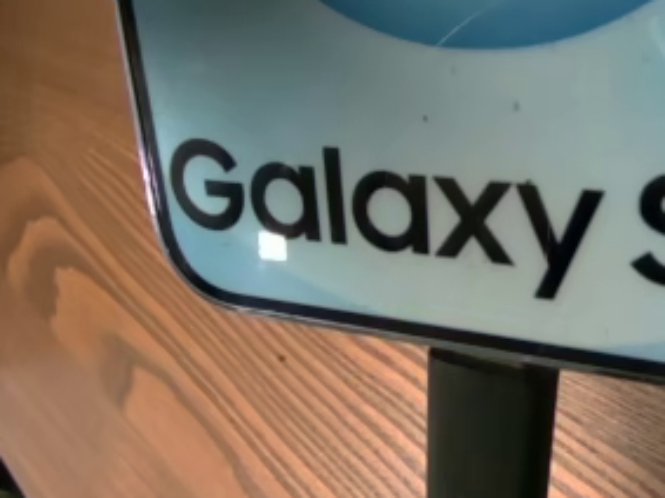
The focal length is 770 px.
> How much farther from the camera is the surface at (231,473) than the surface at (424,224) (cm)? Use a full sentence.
Relative to the camera, the surface at (231,473) is deeper than the surface at (424,224) by 30.8 cm.
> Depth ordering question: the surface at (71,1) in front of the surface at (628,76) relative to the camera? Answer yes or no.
No.
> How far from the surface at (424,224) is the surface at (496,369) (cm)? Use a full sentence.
The surface at (496,369) and the surface at (424,224) sit about 1.8 cm from each other.
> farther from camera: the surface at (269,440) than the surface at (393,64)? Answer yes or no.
Yes.
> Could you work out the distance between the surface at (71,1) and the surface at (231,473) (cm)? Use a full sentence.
The surface at (71,1) and the surface at (231,473) are 32.2 cm apart.
